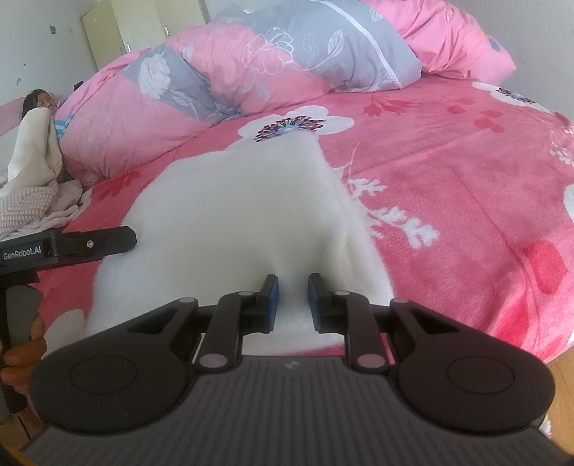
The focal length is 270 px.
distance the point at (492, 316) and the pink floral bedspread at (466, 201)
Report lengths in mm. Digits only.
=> 121
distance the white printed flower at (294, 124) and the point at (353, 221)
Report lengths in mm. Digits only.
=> 396
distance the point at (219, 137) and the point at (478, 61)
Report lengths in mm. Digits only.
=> 687
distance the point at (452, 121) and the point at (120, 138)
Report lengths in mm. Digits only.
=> 683
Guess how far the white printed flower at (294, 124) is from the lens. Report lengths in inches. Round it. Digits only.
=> 20
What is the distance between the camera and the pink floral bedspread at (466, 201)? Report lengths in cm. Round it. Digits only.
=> 21
